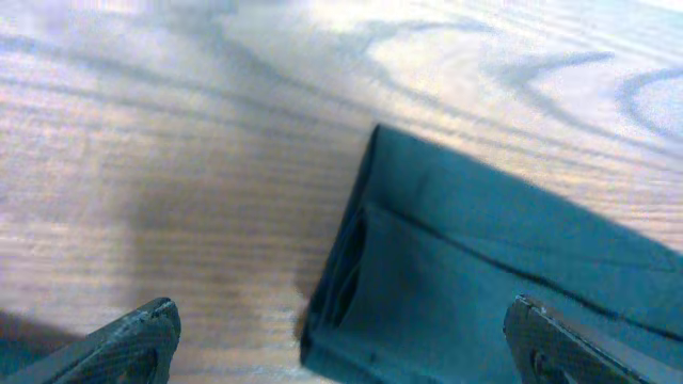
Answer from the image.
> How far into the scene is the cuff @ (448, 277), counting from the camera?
6.9 in.
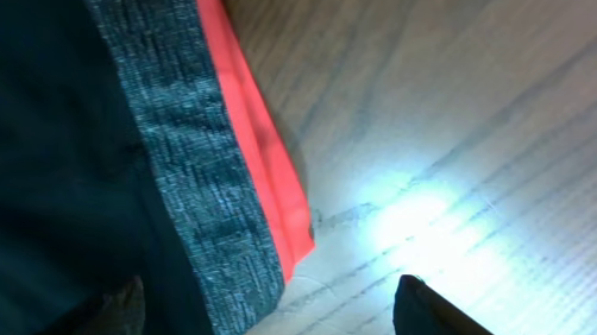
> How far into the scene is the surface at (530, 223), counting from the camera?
8.0 in.
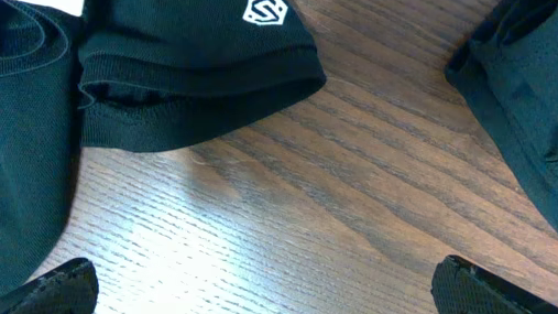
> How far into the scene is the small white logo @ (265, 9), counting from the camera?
6.0 in.
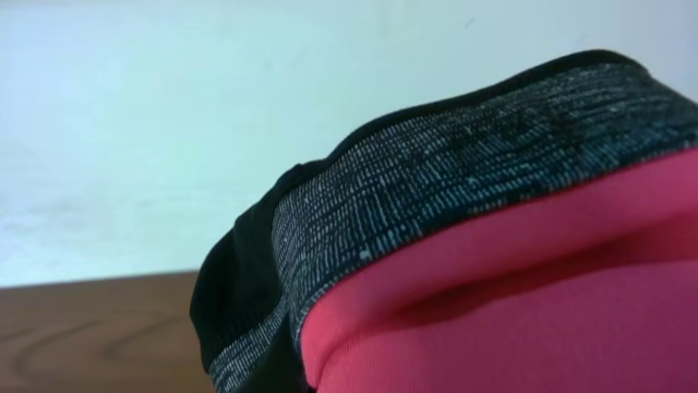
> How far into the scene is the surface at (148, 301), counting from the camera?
18.6 in.
